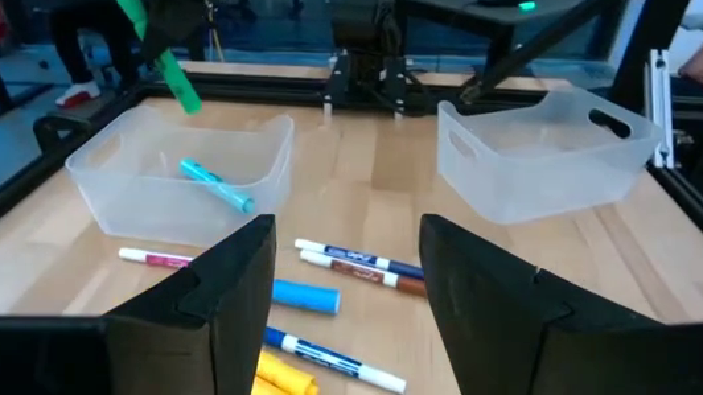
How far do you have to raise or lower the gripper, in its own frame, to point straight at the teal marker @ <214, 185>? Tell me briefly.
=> Shift 88 mm down.
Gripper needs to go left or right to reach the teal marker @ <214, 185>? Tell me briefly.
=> Pretty sure it's left.
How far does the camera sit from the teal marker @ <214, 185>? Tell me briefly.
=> Around 364 mm.
